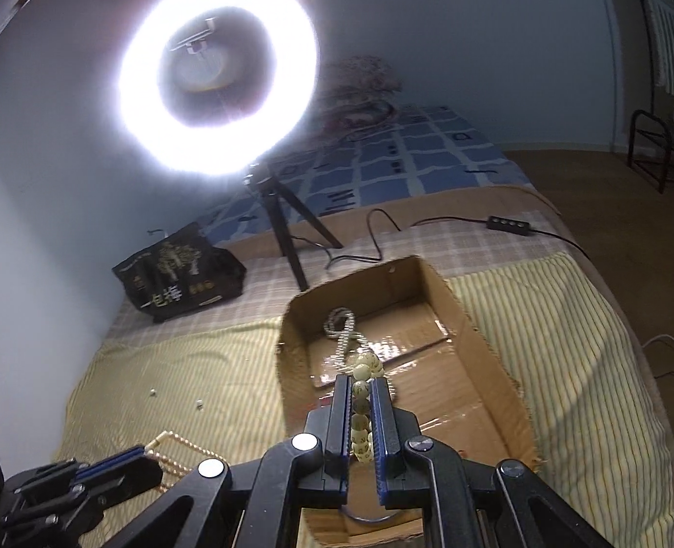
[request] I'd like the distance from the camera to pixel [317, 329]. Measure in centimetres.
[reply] Around 36.3 cm.
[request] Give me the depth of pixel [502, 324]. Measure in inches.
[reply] It's about 11.5 in away.
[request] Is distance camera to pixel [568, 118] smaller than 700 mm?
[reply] No
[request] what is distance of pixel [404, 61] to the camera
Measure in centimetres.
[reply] I'd estimate 121.8 cm.
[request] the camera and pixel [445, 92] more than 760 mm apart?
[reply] Yes
